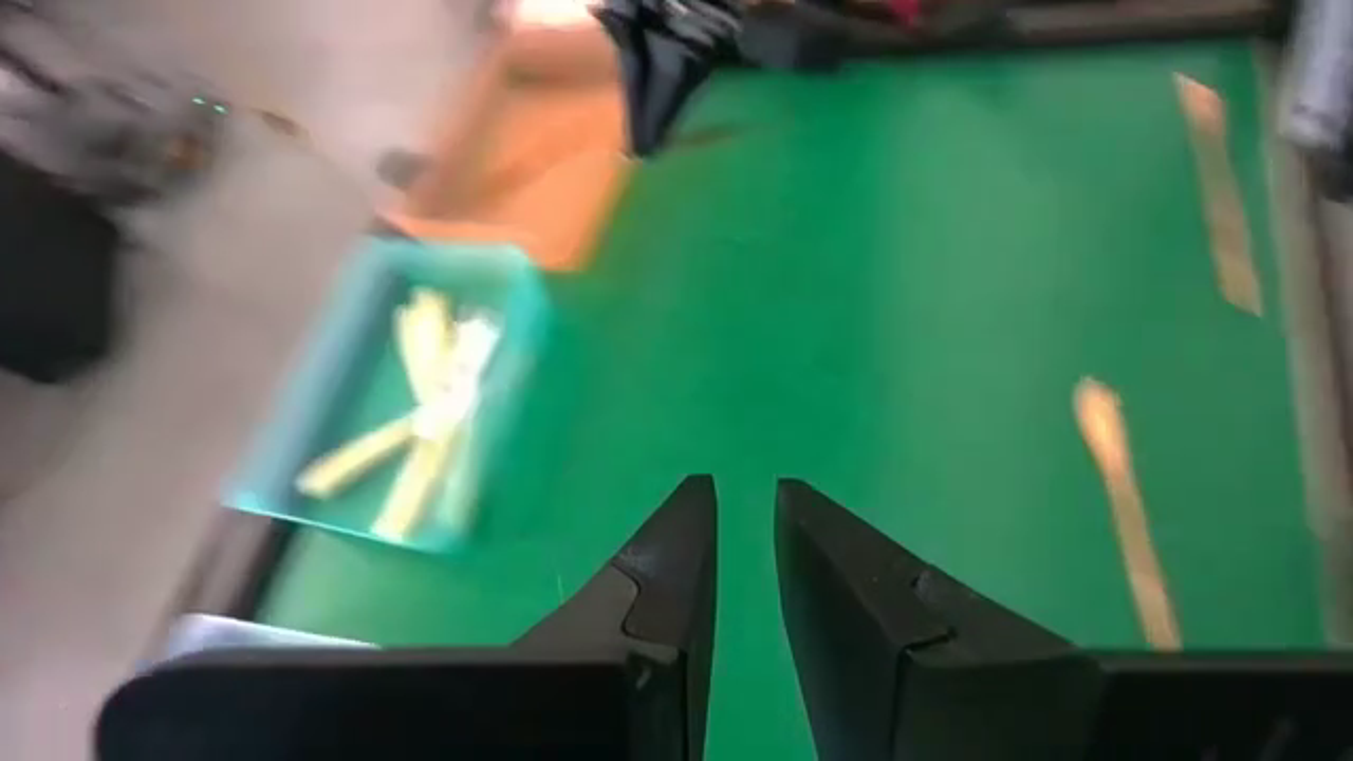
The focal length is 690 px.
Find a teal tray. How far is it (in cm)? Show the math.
Location: (345, 392)
Opposite edges: (340, 530), (450, 244)
Apparent span = √((450 - 340)² + (530 - 244)²) = 306 px
Real span ≈ 25.8 cm
Depth = focal length · real span / apparent span = 690 · 25.8 / 306 = 58.2 cm
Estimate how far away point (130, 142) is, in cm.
262.6
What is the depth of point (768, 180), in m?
0.603
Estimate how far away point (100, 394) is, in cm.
205.4
